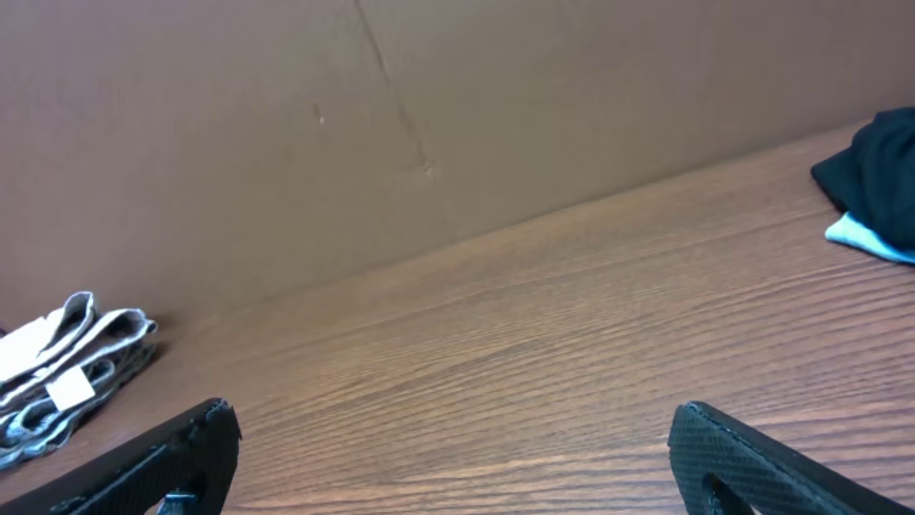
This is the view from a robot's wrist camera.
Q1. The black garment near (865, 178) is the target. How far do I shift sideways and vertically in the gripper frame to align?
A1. right: 335 mm and down: 27 mm

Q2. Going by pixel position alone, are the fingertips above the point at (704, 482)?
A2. yes

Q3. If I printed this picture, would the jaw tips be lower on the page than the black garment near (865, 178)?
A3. yes

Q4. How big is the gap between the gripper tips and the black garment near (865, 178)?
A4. 449 mm

